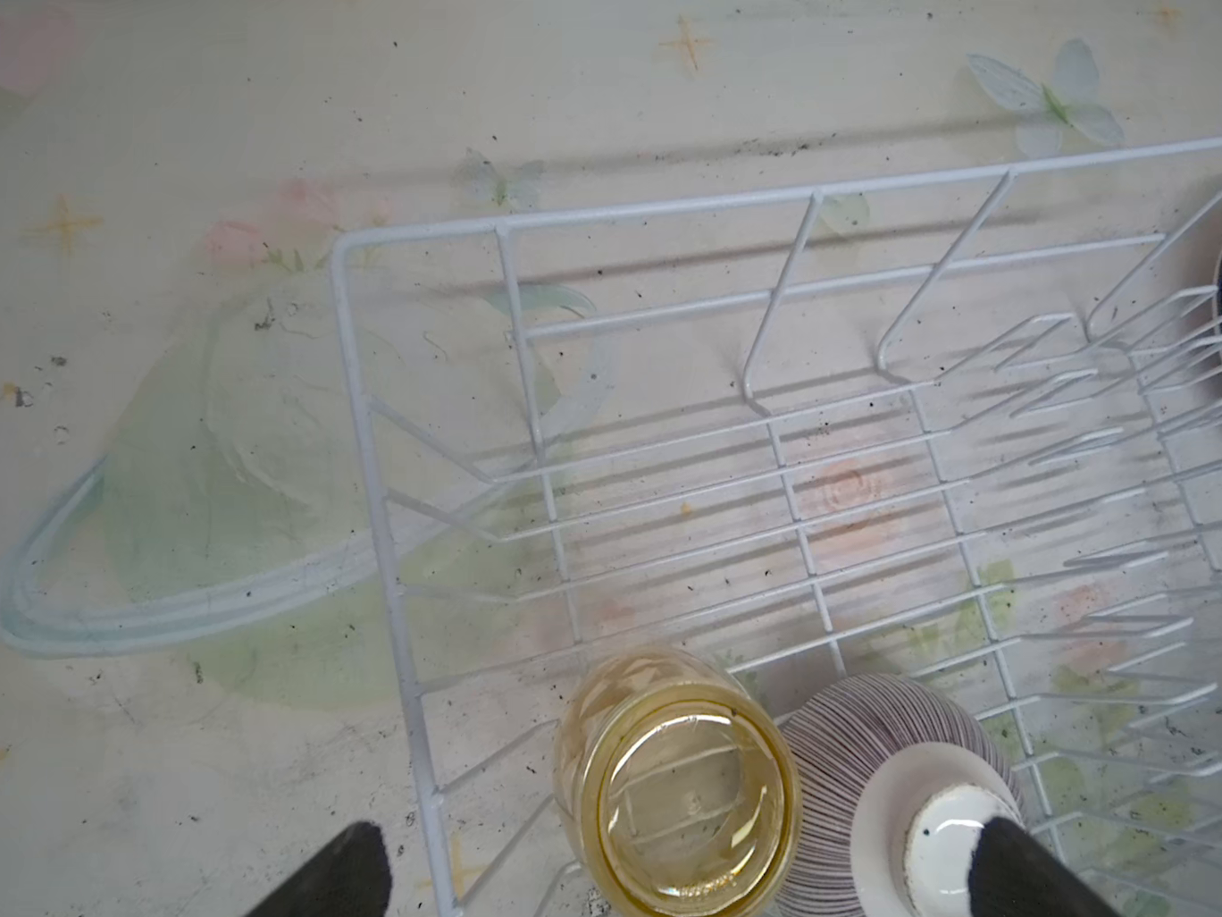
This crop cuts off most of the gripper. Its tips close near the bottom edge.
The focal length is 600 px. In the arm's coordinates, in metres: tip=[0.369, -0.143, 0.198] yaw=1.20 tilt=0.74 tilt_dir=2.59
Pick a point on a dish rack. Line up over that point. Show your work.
Dish rack: pixel (774, 484)
Going straight down, the gripper lands at: (634, 790)
Error right in the image: about 0.081 m
Error up in the image: about 0.120 m
Image right, in the arm's axes = (cos(yaw), sin(yaw)) = (cos(1.20), sin(1.20)) = (0.362, 0.932)
Image up, in the arm's axes = (-sin(yaw), cos(yaw)) = (-0.932, 0.362)
Move = error right * image right + error up * image up = 0.081 * (0.362, 0.932) + 0.120 * (-0.932, 0.362) = (-0.083, 0.119) m
Goal = tip + move = (0.369, -0.143) + (-0.083, 0.119) = (0.286, -0.024) m
Distance to move = sqrt((-0.083)^2 + 0.119^2) = 0.145 m
Lined up before moving (within 0.02 m)? 0.145 >= 0.02, so no
